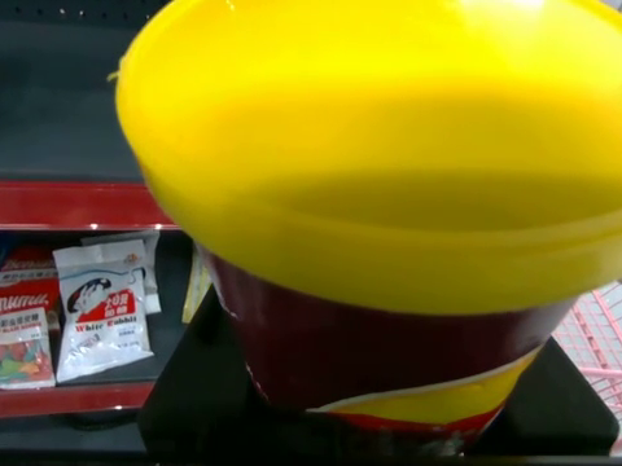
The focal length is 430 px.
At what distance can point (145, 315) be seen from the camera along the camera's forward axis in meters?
0.731

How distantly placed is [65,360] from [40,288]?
13.3 centimetres

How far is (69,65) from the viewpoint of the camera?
47.3 centimetres

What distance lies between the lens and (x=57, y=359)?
0.677 meters

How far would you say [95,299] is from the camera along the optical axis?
0.712m

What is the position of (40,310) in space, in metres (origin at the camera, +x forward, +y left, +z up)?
(0.688, 0.430, -0.123)

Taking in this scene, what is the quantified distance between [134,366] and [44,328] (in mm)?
153

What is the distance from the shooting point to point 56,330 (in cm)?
69.4

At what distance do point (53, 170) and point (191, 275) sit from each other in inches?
18.67

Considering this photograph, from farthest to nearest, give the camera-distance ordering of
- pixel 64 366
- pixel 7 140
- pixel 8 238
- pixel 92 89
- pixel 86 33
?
pixel 8 238 → pixel 64 366 → pixel 86 33 → pixel 92 89 → pixel 7 140

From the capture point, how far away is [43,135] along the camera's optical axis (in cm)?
38.3

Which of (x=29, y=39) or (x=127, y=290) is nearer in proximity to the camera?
(x=29, y=39)

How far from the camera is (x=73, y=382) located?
0.663 m

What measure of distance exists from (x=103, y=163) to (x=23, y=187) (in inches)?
2.36

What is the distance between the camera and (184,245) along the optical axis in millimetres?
843

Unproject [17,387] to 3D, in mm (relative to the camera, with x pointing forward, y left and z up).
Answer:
(649, 440, -233)

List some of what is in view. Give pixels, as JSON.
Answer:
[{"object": "yellow lid", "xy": [421, 168]}]
